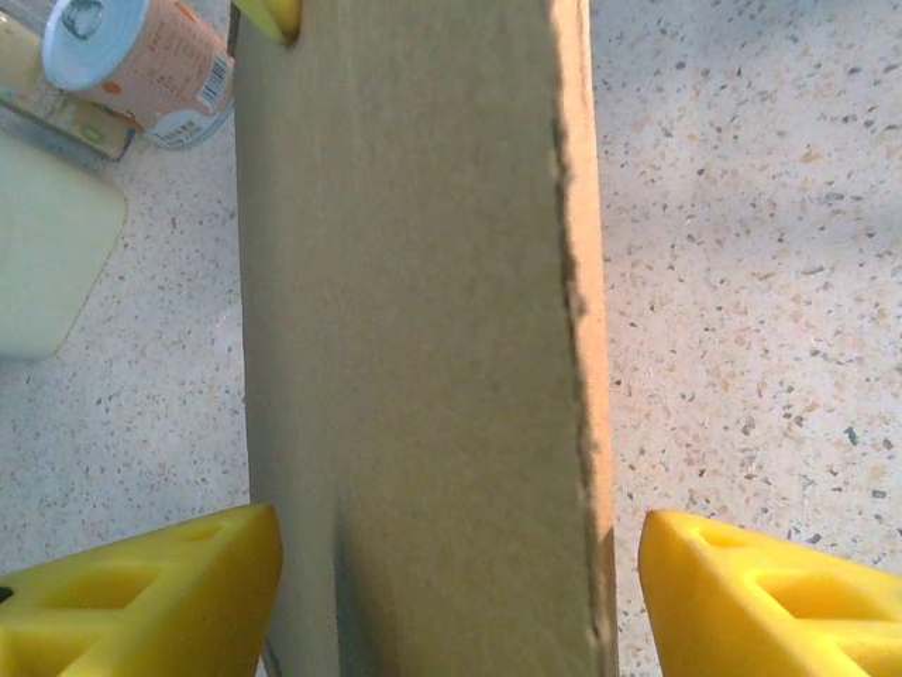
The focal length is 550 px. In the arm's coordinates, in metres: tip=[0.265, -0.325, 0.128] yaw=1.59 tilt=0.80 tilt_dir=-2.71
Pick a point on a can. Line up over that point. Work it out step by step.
Can: at (145, 59)
Spot straight below the gripper: (581, 506)
Offset right in the image ≈ -0.188 m
Offset up in the image ≈ 0.206 m
Image right, in the arm's axes = (cos(yaw), sin(yaw)) = (cos(1.59), sin(1.59)) = (-0.019, 1.000)
Image up, in the arm's axes = (-sin(yaw), cos(yaw)) = (-1.000, -0.019)
Move = offset right × image right + offset up × image up = -0.188 × (-0.019, 1.000) + 0.206 × (-1.000, -0.019) = (-0.202, -0.192) m
New position = tip + move = (0.265, -0.325) + (-0.202, -0.192) = (0.063, -0.517) m
Distance to move = √((-0.202)² + (-0.192)²) = 0.279 m
Already lined up (within 0.02 m)? 0.279 ≥ 0.02, so no
